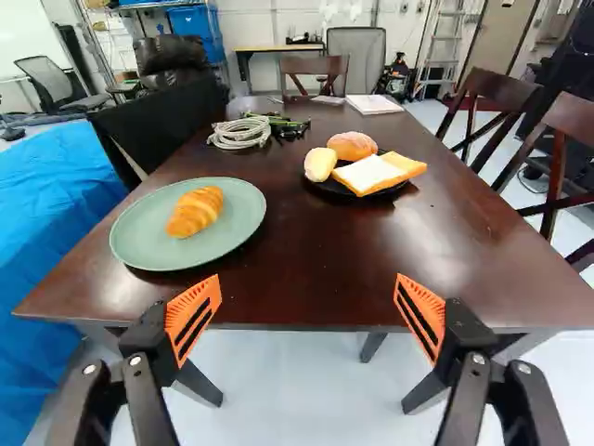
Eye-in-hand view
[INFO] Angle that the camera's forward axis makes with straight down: 50 degrees
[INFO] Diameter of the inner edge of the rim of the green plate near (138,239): 23.7 cm
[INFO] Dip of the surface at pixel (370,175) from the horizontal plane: 10 degrees
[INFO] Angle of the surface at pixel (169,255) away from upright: 85 degrees
